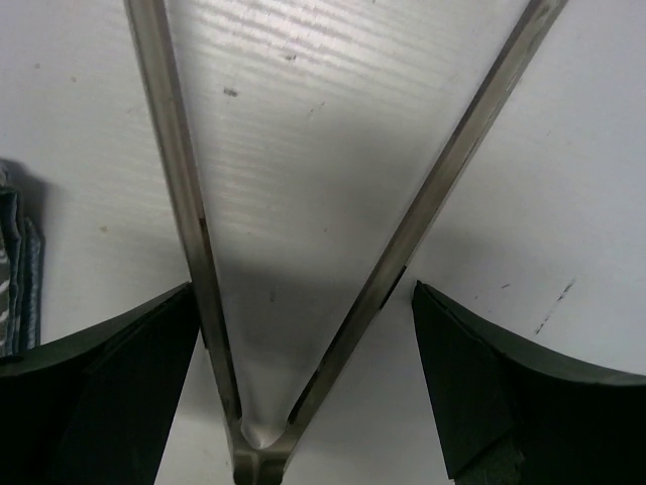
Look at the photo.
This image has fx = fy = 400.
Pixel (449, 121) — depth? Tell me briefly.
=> The z-distance from the camera to pixel (449, 121) is 129 mm.
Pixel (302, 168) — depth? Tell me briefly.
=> The z-distance from the camera to pixel (302, 168) is 134 mm.
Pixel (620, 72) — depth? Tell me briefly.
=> The z-distance from the camera to pixel (620, 72) is 124 mm.
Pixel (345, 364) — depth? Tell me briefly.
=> The z-distance from the camera to pixel (345, 364) is 160 mm.
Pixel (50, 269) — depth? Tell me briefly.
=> The z-distance from the camera to pixel (50, 269) is 144 mm.
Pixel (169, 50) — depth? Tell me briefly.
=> The z-distance from the camera to pixel (169, 50) is 121 mm.
